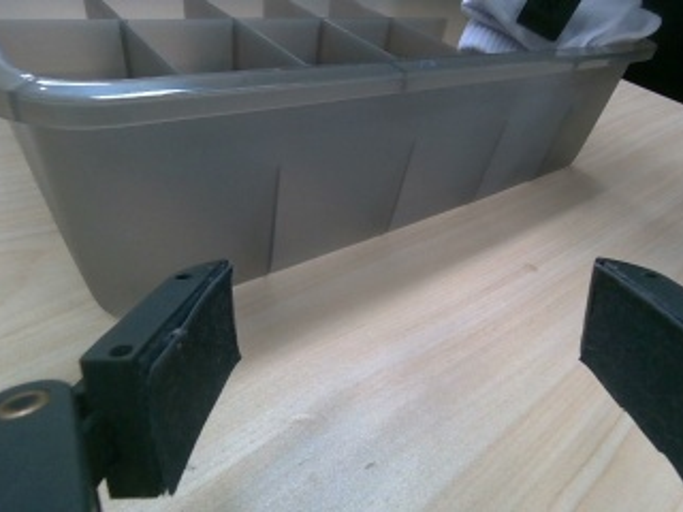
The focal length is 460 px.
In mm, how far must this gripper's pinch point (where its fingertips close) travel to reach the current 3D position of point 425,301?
72

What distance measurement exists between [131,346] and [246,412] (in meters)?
0.077

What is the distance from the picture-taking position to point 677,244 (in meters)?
0.244

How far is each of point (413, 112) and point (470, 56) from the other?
0.095 ft

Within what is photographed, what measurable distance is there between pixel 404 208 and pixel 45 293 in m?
0.138

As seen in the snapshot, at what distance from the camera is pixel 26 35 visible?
20.8 centimetres

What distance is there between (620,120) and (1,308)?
1.430ft

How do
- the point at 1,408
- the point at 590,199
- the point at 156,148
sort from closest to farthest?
the point at 1,408 → the point at 156,148 → the point at 590,199

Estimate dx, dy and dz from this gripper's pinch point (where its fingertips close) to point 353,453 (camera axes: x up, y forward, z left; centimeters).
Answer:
(-4.9, 1.8, 1.2)

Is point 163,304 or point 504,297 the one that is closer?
point 163,304

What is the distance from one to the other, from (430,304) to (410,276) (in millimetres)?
16

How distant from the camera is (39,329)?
14.7cm

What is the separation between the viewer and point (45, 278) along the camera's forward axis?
163 mm

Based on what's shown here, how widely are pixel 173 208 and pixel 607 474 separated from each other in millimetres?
151

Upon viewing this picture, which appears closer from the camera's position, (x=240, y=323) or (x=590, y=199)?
(x=240, y=323)

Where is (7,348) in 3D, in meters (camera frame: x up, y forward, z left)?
(-0.027, 0.141, 0.098)

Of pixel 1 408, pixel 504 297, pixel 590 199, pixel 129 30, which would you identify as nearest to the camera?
pixel 1 408

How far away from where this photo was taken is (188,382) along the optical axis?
7.8 cm

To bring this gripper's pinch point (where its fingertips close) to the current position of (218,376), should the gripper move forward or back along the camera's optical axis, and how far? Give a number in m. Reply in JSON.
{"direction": "back", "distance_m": 0.021}

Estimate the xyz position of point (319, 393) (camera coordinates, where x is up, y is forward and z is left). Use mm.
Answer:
(-43, 144, 7)

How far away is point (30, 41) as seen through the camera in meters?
0.210

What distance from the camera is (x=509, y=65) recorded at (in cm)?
16.8

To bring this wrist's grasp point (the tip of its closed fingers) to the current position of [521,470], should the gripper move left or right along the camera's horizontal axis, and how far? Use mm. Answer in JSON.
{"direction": "right", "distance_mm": 38}

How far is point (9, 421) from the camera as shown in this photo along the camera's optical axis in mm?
59

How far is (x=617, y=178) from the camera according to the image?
295mm

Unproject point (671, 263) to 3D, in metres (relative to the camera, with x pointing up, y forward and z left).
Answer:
(-0.004, 0.229, -0.170)

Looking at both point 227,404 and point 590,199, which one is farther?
point 590,199
